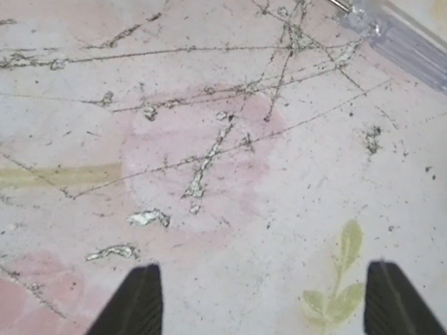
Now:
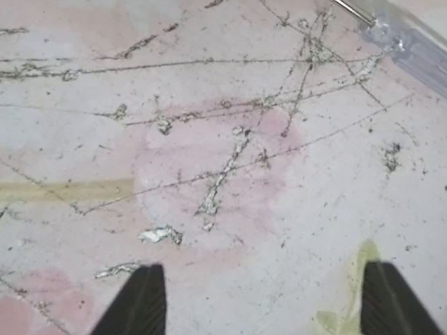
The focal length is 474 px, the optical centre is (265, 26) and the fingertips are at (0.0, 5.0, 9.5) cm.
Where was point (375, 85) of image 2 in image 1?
[355, 70]
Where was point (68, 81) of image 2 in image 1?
[56, 70]
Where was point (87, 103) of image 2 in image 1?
[74, 91]
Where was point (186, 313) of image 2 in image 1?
[175, 293]
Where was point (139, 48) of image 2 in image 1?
[124, 37]
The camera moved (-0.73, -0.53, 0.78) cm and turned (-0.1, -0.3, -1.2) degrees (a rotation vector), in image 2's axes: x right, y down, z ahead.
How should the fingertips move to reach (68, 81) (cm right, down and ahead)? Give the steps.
In image 1: (56, 70)
Lens distortion: small
Without the rotation = (56, 70) rotated by (0.1, 0.3, 1.2) degrees = (58, 65)
Parallax in y = 65 - 81 = -16 px
Pixels from centre = 65 - 26 = 39 px
Depth = (focal length × move down - pixels from centre × move ahead) / parallax = (474 × (-0.53) - 39 × 0.78) / (-16) = (-251.22 - 30.42) / (-16) = -281.64 / (-16) = 17.6 cm
Right of the camera = (x - centre x) × depth / focal length = (68 - 265) × 17.6 / 474 = -7.3 cm
Down from the camera = (y - centre y) × depth / focal length = (81 - 26) × 17.6 / 474 = 2.0 cm
Offset = (right, down, depth) - fingertips = (-7.3, 2.0, 17.6) - (0.0, 5.0, 9.5) = (-7.3, -3.0, 8.1) cm
Is that point where the fingertips would close? no
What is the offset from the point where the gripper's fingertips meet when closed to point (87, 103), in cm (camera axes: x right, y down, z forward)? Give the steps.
In image 1: (74, 91)
Lens distortion: small, but non-square pixels can throw off triangulation
Estimated depth ≈ 18.1 cm
Right of the camera ≈ -6.8 cm
Down from the camera ≈ 2.7 cm
Offset = (right, down, depth) - fingertips = (-6.8, 2.7, 18.1) - (0.0, 5.0, 9.5) = (-6.8, -2.3, 8.6) cm
Is that point where the fingertips would close? no
